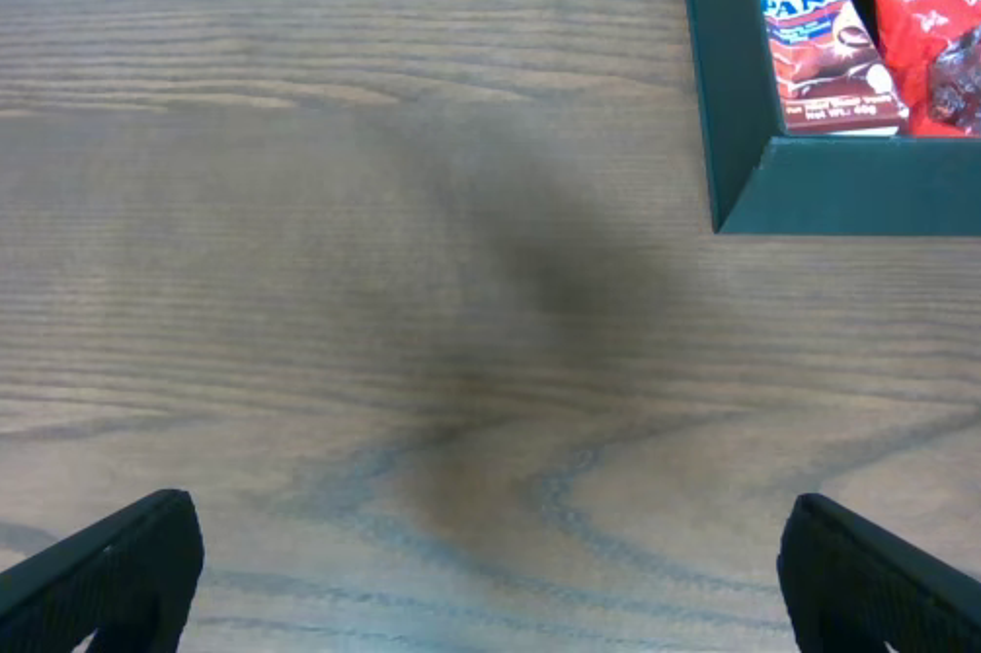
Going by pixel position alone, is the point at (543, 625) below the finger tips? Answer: Yes.
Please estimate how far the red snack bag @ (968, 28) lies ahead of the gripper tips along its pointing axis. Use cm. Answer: 27.0 cm.
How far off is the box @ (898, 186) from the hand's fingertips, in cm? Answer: 26.5 cm from the fingertips.
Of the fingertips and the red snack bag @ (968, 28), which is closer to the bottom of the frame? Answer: The fingertips are closer to the bottom edge than the red snack bag @ (968, 28).
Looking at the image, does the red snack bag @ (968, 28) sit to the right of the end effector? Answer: Yes.
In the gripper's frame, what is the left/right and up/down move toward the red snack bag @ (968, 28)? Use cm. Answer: Shift 24.0 cm to the right and 5.8 cm up.
